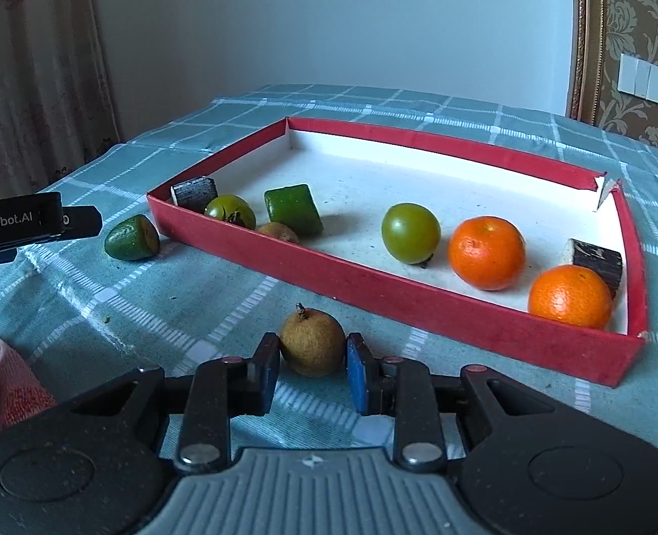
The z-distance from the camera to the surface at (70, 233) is 164 millimeters.
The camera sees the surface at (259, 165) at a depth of 342 millimeters.
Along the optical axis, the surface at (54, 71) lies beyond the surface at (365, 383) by 613 millimeters.
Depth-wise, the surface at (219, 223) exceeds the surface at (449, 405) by 122 millimeters.
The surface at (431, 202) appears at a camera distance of 281 millimeters.
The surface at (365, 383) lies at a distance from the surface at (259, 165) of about 287 millimeters.
